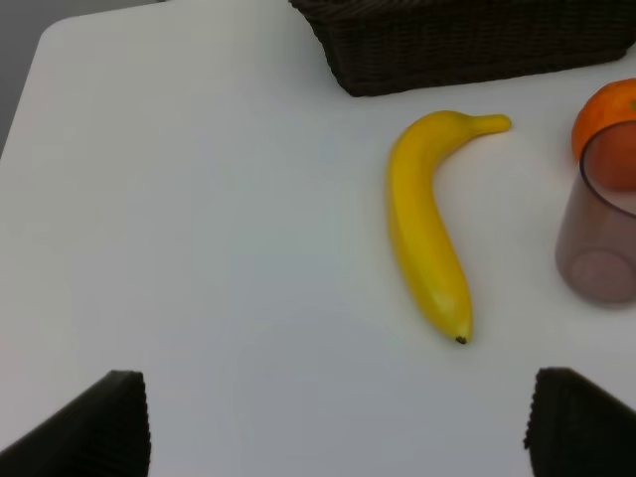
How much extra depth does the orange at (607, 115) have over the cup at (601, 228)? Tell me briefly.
Close to 92 mm.
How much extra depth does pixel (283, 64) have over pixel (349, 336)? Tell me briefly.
Close to 167 mm.
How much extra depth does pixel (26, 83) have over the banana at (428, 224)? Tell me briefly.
Close to 187 mm.
